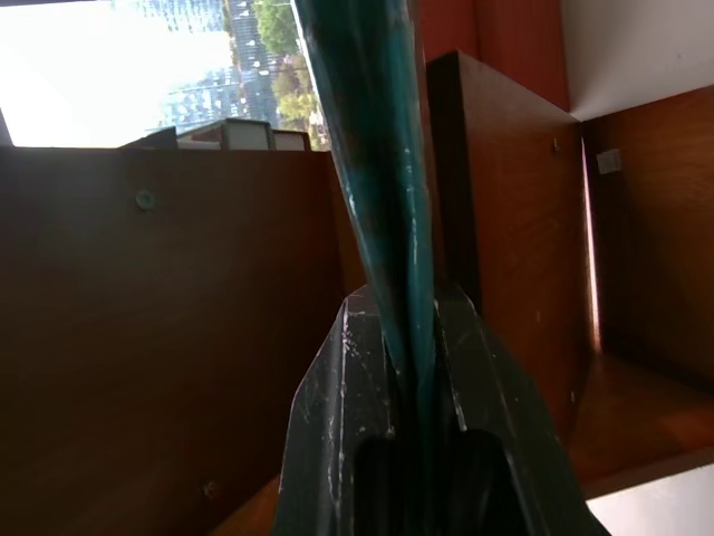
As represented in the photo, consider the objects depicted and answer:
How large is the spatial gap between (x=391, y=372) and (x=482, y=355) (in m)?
0.014

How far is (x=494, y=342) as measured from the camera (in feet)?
0.231

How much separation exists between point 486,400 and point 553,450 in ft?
0.035

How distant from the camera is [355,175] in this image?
0.064 metres

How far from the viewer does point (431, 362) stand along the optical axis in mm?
67

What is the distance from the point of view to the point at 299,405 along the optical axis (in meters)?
0.065

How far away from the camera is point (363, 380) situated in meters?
0.064

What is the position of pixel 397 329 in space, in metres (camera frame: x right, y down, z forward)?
(0.006, 0.009, 0.067)

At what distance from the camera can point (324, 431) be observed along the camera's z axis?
0.060m

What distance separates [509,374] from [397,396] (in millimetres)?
17

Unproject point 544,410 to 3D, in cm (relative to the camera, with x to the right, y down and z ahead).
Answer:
(2.7, 2.1, 6.4)

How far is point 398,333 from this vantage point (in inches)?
2.64

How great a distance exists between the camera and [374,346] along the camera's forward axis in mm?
68

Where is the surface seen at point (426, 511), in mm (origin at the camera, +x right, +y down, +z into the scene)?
(11, 38, 68)

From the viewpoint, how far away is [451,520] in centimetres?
6.5

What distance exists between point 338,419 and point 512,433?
0.024 meters

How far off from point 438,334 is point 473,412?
0.014 metres
